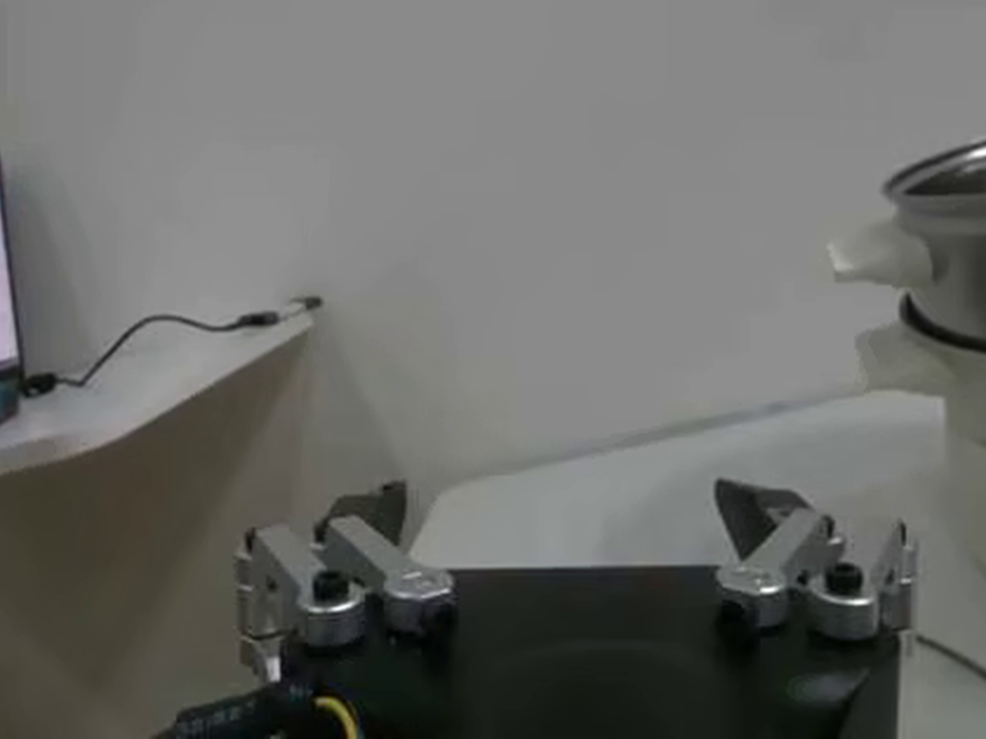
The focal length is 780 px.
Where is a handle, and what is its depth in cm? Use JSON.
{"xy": [878, 255], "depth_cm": 39.0}
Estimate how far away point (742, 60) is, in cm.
67.3
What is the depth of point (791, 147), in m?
0.683
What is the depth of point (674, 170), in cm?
70.1
